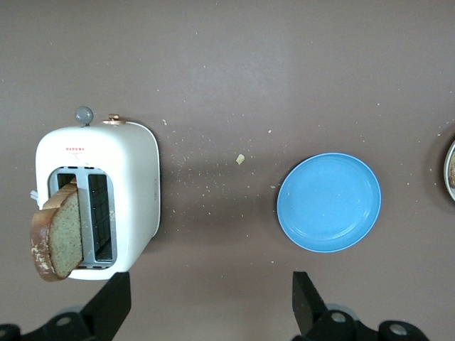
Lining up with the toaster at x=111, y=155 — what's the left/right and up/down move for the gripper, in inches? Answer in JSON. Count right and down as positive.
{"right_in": -5.8, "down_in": -2.7}
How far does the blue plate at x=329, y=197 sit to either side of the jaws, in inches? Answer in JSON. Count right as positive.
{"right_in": 8.0}
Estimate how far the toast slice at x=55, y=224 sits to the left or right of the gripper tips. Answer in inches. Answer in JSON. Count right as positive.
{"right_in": -7.7}
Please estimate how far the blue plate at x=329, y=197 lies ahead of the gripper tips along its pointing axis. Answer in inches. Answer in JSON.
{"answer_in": 14.7}
